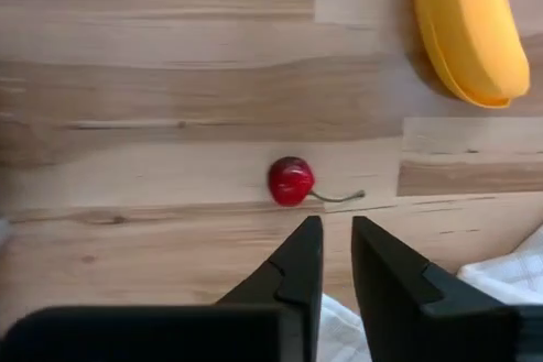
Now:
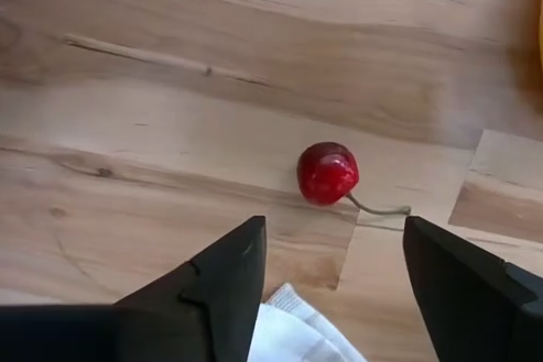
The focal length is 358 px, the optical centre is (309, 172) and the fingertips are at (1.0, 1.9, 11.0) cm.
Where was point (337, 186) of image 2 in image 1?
[300, 189]
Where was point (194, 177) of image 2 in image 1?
[189, 207]
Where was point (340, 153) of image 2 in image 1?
[296, 164]
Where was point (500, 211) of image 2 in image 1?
[436, 177]
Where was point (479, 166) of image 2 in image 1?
[409, 146]
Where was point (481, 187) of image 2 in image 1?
[416, 162]
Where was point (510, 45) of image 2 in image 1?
[407, 51]
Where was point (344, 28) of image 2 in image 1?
[276, 68]
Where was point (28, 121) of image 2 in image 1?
[49, 194]
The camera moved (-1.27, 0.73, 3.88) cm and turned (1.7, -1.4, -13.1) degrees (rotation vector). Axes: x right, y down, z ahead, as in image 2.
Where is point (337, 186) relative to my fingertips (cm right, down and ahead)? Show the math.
Match in image 1: (300, 189)
Lens distortion: small
With the camera's turn undone = (300, 189) rotated by (-1.7, 1.4, 13.1) degrees = (304, 198)
Shift in x = 304 - 337 = -33 px
Pixels from centre = 304 - 309 = -5 px
Depth = (focal length × move right - pixels from centre × move ahead) / shift = (358 × (-1.27) - (-5) × 3.88) / (-33) = (-454.66 - (-19.4)) / (-33) = -435.26 / (-33) = 13.2 cm
Right of the camera = (x - centre x) × depth / focal length = (337 - 309) × 13.2 / 358 = 1.0 cm
Down from the camera = (y - centre y) × depth / focal length = (186 - 172) × 13.2 / 358 = 0.5 cm
From the fingertips = (right, down, depth) - fingertips = (1.0, 0.5, 13.2) - (1.0, 1.9, 11.0) = (0.0, -1.4, 2.2) cm
Is that point where the fingertips would close? no
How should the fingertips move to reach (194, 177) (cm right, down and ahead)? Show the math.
Match in image 1: (189, 207)
Lens distortion: small, but the shift is too small to rely on once the turn is undone
Depth by eye ≈ 14.9 cm
Right of the camera = (x - centre x) × depth / focal length = (194 - 309) × 14.9 / 358 = -4.8 cm
Down from the camera = (y - centre y) × depth / focal length = (177 - 172) × 14.9 / 358 = 0.2 cm
From the fingertips = (right, down, depth) - fingertips = (-4.8, 0.2, 14.9) - (1.0, 1.9, 11.0) = (-5.8, -1.7, 3.9) cm
Is that point where the fingertips would close? no
